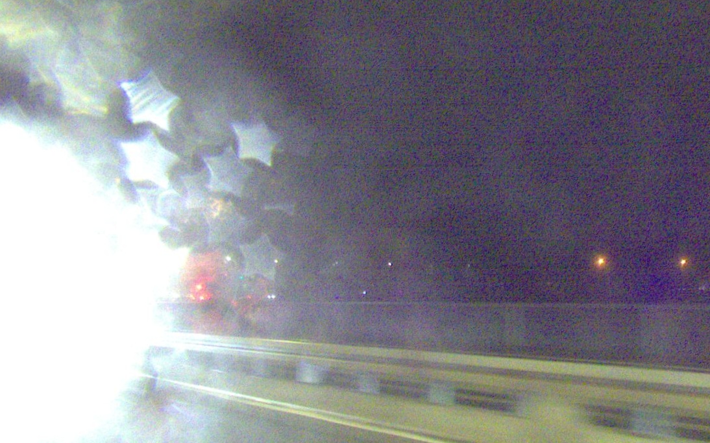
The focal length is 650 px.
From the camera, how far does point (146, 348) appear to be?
1484 cm

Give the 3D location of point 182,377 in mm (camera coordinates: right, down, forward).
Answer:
(-2854, 2563, 11183)

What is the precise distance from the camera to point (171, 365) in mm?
13212

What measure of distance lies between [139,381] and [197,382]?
1392 millimetres

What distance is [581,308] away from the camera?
8.97m

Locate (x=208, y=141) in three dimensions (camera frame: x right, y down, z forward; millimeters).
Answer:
(-576, -305, 2743)

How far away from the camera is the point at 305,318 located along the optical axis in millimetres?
14732

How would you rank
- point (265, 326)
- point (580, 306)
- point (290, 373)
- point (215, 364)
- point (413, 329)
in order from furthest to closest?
point (265, 326) > point (215, 364) > point (413, 329) > point (290, 373) > point (580, 306)

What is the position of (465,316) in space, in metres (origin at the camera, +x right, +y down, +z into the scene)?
(1.86, 1.57, 10.79)

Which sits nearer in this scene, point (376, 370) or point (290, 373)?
point (376, 370)

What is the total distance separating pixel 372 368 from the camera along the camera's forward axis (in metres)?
7.99

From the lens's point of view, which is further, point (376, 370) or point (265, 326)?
point (265, 326)

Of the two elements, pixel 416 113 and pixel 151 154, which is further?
pixel 151 154

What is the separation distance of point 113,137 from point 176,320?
1879 cm

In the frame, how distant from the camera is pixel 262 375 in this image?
10.5m

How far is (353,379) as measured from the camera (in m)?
9.51

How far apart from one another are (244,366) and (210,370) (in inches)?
26.4

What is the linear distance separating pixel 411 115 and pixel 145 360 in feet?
44.0

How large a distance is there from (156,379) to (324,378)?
3731mm

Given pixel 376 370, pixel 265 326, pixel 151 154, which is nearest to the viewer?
pixel 151 154

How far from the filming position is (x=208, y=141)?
270 cm

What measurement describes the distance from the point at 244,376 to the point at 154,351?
602cm

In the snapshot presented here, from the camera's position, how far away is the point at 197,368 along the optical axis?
12.4 meters
